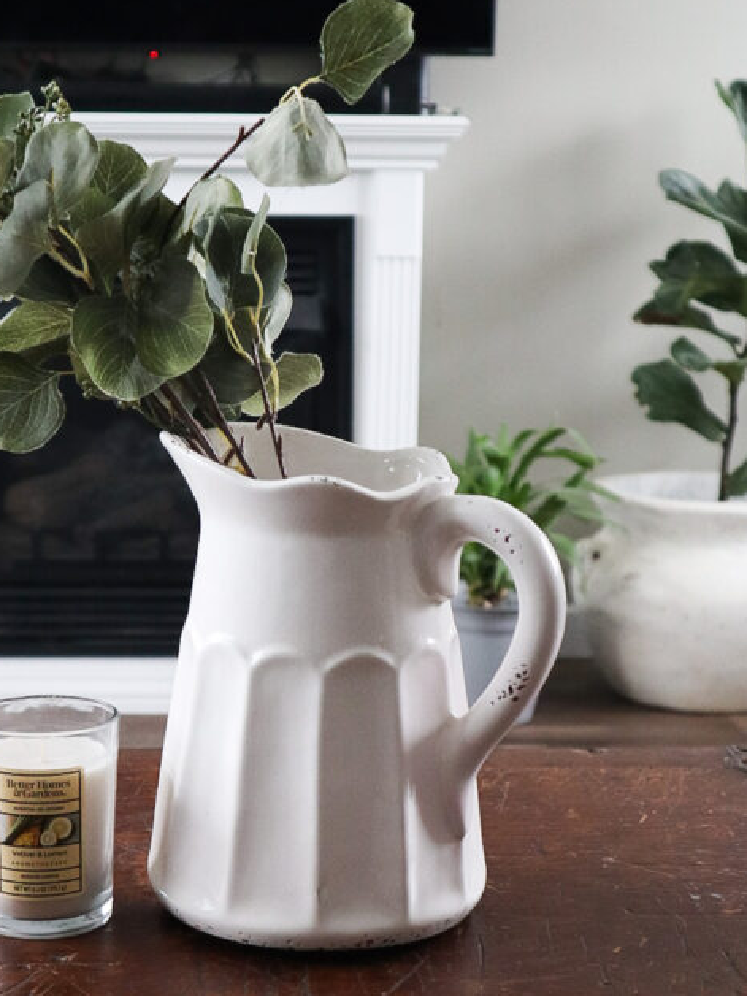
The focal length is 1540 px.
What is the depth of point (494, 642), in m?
2.559
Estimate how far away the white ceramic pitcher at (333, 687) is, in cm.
73.7
